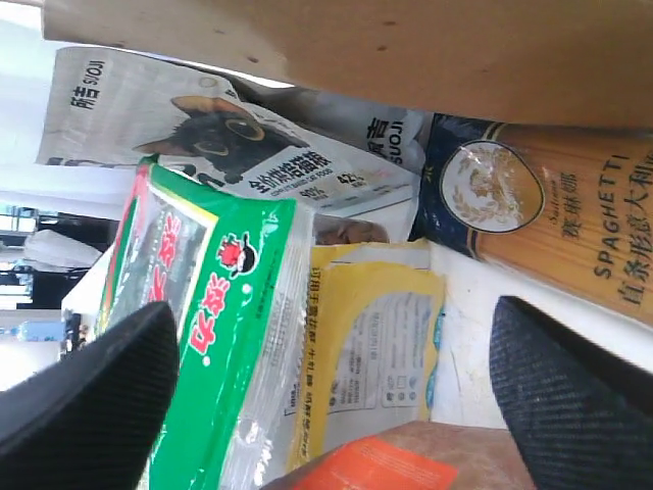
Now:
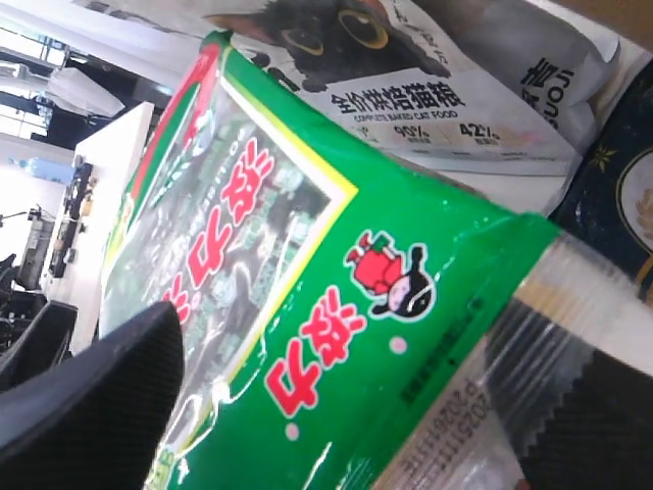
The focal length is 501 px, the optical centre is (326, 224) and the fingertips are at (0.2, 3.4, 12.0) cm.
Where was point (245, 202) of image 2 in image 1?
[170, 254]
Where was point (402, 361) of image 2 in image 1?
[250, 297]
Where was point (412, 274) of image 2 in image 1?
[245, 248]
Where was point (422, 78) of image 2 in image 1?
[297, 151]
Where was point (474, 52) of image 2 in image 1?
[321, 125]
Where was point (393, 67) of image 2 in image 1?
[276, 149]
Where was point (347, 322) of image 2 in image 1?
[221, 287]
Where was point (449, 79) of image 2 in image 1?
[311, 147]
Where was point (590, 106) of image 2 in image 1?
[417, 141]
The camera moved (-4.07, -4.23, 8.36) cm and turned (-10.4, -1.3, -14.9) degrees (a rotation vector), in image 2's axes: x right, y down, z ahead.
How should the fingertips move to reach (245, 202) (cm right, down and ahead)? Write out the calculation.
In image 1: (170, 254)
Lens distortion: small
With the camera's turn undone = (170, 254) rotated by (10.4, 1.3, 14.9) degrees = (190, 124)
Parallax in y = 124 - 202 = -78 px
Pixels from centre = 124 - 224 = -100 px
Depth = (focal length × move down - pixels from centre × move ahead) / parallax = (501 × (-4.23) - (-100) × 8.36) / (-78) = (-2119.23 - (-836)) / (-78) = -1283.23 / (-78) = 16.5 cm
Right of the camera = (x - centre x) × depth / focal length = (245 - 326) × 16.5 / 501 = -2.7 cm
Down from the camera = (y - centre y) × depth / focal length = (202 - 224) × 16.5 / 501 = -0.7 cm
From the fingertips = (right, down, depth) - fingertips = (-2.7, -0.7, 16.5) - (0.2, 3.4, 12.0) = (-2.9, -4.1, 4.5) cm
Is that point where the fingertips would close? no
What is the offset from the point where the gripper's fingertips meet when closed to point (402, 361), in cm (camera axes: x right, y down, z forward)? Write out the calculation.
In image 1: (250, 297)
Lens distortion: small
With the camera's turn undone = (250, 297) rotated by (10.4, 1.3, 14.9) degrees = (258, 186)
Parallax in y = 186 - 361 = -175 px
Pixels from centre = 186 - 224 = -38 px
Depth = (focal length × move down - pixels from centre × move ahead) / parallax = (501 × (-4.23) - (-38) × 8.36) / (-175) = (-2119.23 - (-317.68)) / (-175) = -1801.55 / (-175) = 10.3 cm
Right of the camera = (x - centre x) × depth / focal length = (402 - 326) × 10.3 / 501 = 1.6 cm
Down from the camera = (y - centre y) × depth / focal length = (361 - 224) × 10.3 / 501 = 2.8 cm
From the fingertips = (right, down, depth) - fingertips = (1.6, 2.8, 10.3) - (0.2, 3.4, 12.0) = (1.4, -0.6, -1.7) cm
Is that point where the fingertips would close? maybe
